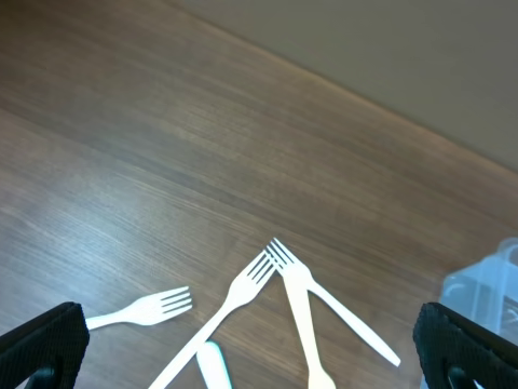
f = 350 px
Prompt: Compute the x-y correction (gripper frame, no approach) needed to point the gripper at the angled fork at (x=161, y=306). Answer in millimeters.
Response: left by 90 millimeters and down by 176 millimeters

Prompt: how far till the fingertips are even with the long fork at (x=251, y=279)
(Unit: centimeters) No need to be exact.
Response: 22 centimeters

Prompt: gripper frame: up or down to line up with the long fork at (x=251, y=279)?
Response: down

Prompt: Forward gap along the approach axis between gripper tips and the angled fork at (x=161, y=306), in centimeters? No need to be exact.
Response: 19 centimeters

